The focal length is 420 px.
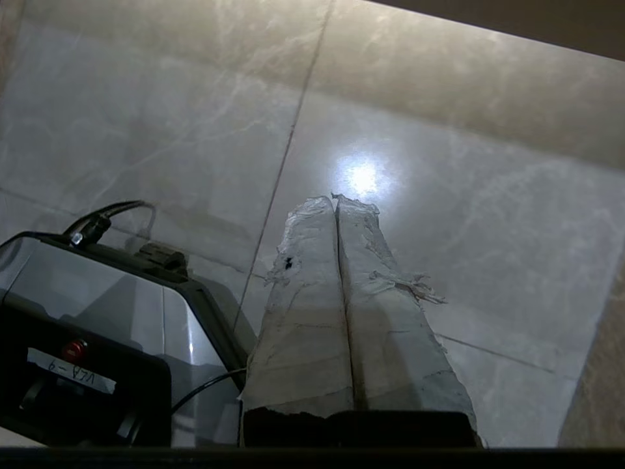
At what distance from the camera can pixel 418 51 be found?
0.677 metres

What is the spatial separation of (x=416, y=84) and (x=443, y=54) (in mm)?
62

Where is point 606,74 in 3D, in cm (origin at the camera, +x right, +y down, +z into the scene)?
(45.0, -24.5, 65.1)

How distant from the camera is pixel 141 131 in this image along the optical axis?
0.721 metres

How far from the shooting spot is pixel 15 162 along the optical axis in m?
0.747

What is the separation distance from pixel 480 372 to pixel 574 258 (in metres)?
0.228

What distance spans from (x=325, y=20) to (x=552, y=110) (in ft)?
1.270

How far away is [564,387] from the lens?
0.657 meters

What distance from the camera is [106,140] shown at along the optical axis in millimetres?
729

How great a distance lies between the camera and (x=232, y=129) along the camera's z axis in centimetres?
70.4

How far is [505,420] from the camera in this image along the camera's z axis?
671mm

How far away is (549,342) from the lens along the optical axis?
25.81 inches

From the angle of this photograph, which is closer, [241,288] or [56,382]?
[56,382]

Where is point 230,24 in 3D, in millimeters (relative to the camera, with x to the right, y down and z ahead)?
(-139, -355, 700)

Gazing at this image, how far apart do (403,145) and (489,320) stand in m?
0.308

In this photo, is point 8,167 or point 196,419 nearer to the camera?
point 196,419

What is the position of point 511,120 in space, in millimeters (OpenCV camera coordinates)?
(311, -178, 665)

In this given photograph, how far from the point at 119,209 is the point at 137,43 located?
0.950 ft

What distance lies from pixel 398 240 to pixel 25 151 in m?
0.687

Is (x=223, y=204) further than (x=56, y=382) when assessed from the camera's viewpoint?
Yes

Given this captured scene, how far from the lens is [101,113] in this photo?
2.387 feet
